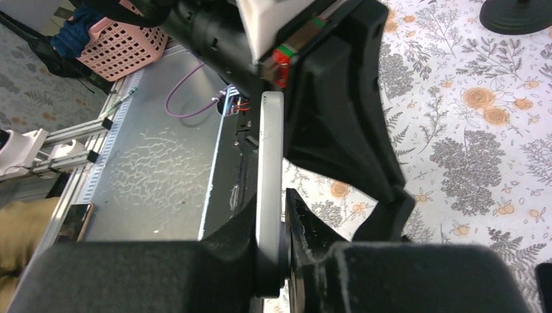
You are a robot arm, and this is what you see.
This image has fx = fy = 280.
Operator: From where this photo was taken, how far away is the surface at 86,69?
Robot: 207.5 centimetres
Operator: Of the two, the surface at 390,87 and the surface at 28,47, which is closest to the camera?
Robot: The surface at 390,87
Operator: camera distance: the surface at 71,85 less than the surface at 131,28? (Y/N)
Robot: N
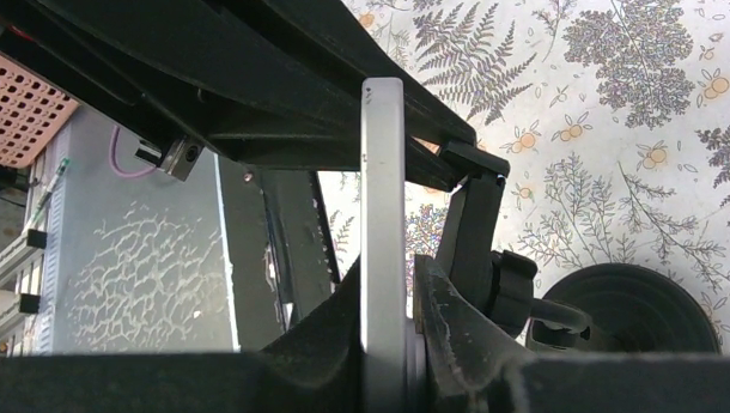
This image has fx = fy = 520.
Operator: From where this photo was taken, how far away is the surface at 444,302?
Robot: 10.2 centimetres
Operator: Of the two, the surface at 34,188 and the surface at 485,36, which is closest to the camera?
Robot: The surface at 485,36
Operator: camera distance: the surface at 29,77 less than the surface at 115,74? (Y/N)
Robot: N
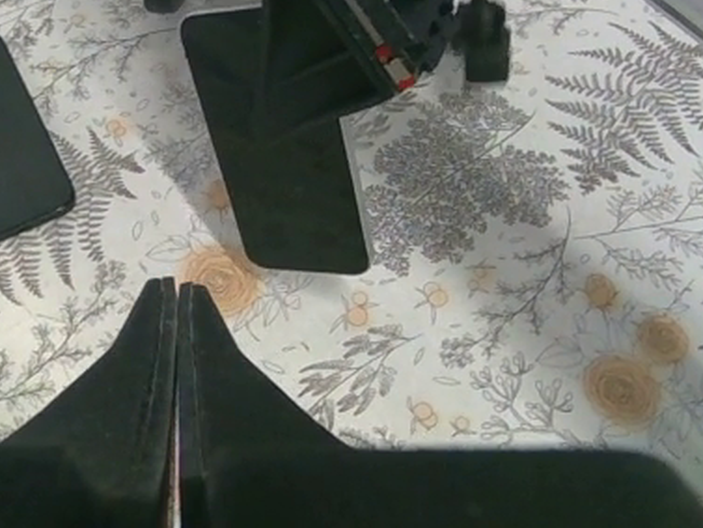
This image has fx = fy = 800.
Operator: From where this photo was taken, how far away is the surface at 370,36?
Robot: 30.9 centimetres
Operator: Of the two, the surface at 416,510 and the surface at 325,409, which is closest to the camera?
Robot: The surface at 416,510
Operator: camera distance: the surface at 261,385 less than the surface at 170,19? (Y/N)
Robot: Y
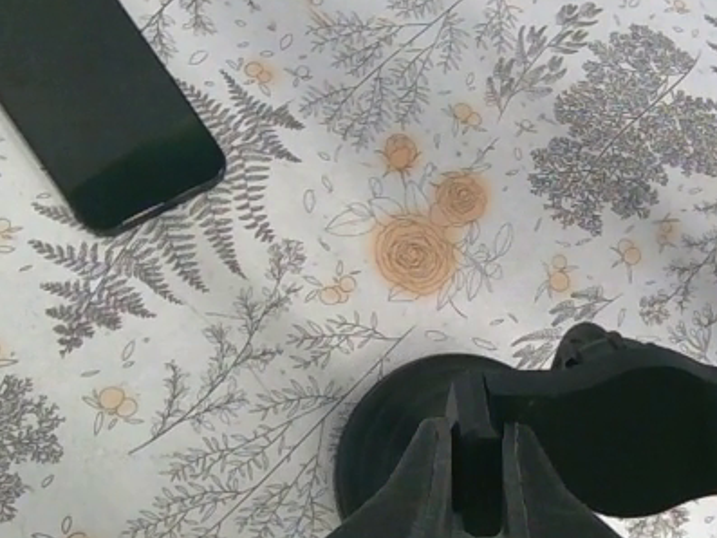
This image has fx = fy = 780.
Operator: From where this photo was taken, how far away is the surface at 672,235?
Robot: 42.0 centimetres
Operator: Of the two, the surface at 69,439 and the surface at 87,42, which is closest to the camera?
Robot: The surface at 69,439
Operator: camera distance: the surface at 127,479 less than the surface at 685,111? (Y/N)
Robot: Y
